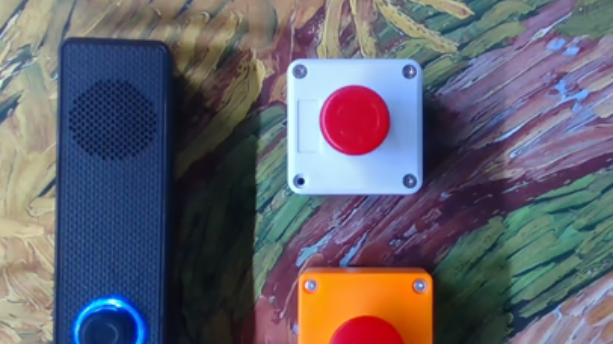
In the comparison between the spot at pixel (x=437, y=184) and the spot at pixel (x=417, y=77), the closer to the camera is the spot at pixel (x=417, y=77).
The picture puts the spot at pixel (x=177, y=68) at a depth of forty-four centimetres.
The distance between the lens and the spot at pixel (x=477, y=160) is forty-two centimetres.
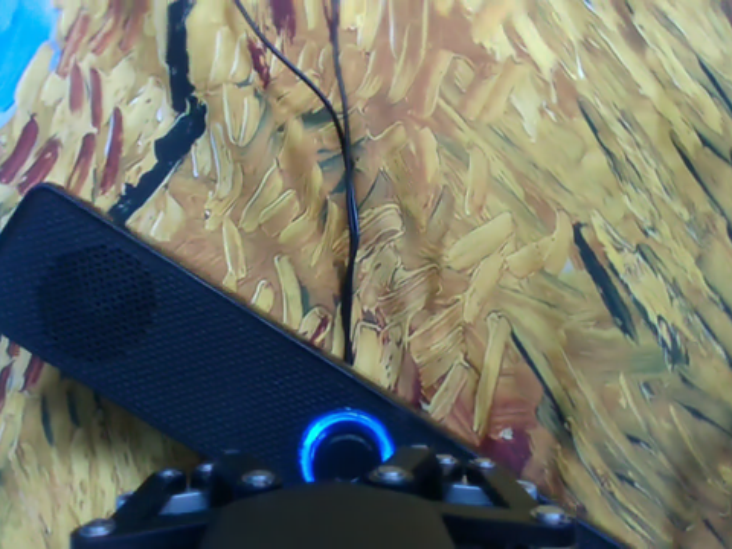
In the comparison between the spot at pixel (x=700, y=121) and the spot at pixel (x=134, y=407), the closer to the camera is the spot at pixel (x=134, y=407).
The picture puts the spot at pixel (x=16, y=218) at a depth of twenty-six centimetres.
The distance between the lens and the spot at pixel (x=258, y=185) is thirty-two centimetres.
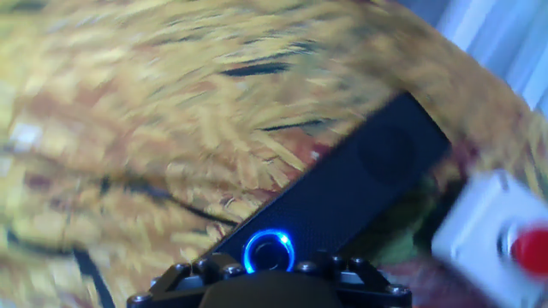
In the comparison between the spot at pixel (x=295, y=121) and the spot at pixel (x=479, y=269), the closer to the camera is the spot at pixel (x=479, y=269).
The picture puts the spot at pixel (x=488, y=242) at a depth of twenty-eight centimetres.
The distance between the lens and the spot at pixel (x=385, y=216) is thirty-four centimetres.
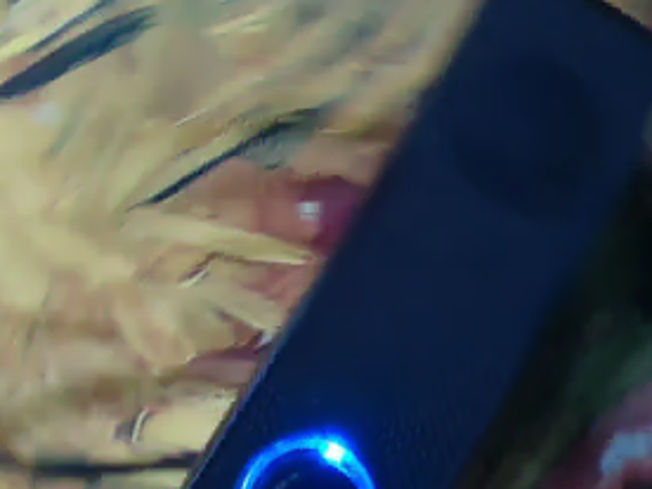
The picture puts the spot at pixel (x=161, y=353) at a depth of thirty-two centimetres.
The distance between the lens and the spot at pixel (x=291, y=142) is thirty-four centimetres.
